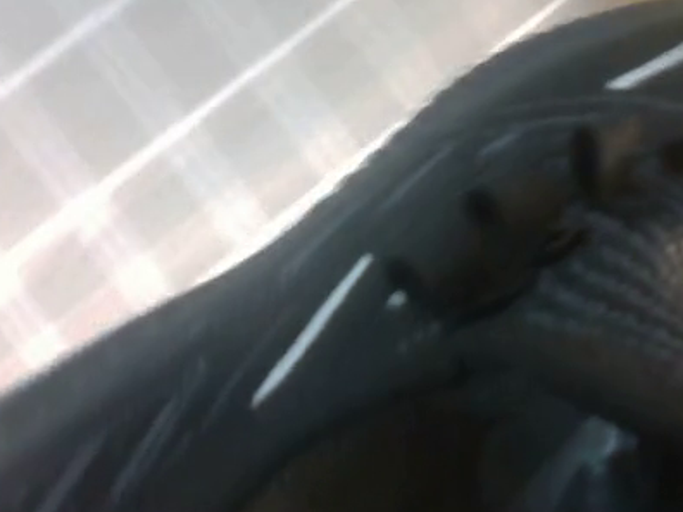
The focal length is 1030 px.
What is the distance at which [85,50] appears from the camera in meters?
0.381

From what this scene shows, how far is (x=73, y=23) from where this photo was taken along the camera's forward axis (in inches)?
15.04

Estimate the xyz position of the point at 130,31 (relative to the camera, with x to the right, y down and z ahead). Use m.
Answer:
(-0.077, -0.082, 0.383)

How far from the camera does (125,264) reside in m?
0.374

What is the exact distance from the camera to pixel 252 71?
385 mm

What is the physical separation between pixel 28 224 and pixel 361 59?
0.136 meters

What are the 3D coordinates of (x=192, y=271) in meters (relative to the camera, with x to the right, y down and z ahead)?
(-0.054, 0.006, 0.376)

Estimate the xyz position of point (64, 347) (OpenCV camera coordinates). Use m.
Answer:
(-0.099, 0.033, 0.370)

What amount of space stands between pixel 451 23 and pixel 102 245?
153mm

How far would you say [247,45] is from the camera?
15.19 inches

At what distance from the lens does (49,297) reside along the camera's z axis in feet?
1.217

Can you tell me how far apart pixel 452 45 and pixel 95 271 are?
0.513 feet

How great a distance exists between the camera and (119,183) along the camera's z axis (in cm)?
37.8

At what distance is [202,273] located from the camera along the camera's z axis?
0.376 m

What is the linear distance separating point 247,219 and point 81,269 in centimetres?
6.2

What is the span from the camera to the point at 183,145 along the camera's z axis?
0.381 metres

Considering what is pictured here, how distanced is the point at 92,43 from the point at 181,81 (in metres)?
0.035
